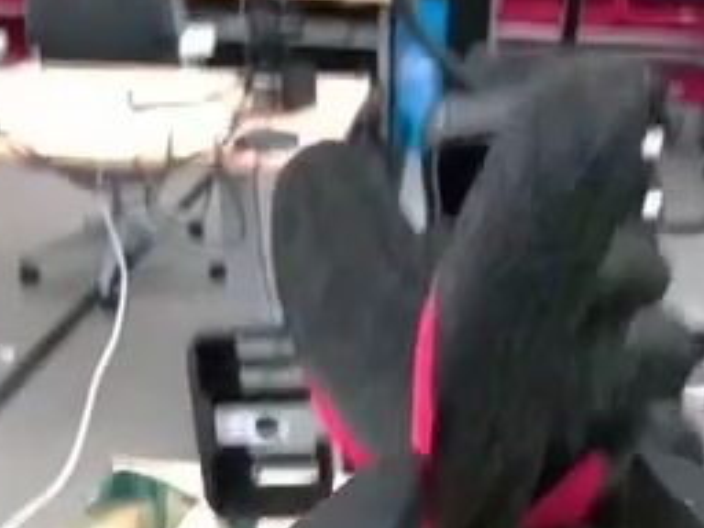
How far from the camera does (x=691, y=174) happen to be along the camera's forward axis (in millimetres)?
4093

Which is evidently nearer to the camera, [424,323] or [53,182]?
[424,323]

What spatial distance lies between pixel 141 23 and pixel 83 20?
0.18 meters

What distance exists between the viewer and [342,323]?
0.409 ft

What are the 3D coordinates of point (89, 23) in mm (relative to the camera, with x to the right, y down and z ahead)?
(-830, -765, 3034)

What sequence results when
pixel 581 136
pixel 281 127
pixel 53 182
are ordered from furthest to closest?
pixel 53 182 → pixel 281 127 → pixel 581 136

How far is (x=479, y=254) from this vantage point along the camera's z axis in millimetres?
108

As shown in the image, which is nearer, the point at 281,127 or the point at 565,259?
the point at 565,259

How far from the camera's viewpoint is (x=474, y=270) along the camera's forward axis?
0.356ft

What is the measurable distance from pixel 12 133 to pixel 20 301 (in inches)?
45.13

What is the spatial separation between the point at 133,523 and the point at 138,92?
191.4 centimetres

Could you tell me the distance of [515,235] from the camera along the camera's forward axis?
0.11 m

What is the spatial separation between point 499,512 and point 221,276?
123.42 inches

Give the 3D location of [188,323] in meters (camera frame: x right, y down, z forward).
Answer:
(-0.510, 0.193, 2.895)

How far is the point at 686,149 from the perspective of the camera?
14.198 ft

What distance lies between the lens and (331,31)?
4087 mm

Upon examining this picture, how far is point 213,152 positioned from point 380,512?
6.079 ft

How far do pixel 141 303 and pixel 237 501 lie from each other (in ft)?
9.31

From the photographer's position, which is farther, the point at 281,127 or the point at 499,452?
the point at 281,127

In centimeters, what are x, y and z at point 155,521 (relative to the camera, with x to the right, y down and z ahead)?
(-12.4, 16.4, 56.9)

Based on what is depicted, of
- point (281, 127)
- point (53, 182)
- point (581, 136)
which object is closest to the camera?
point (581, 136)

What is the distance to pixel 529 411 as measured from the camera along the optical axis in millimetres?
112

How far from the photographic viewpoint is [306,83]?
227.6 centimetres
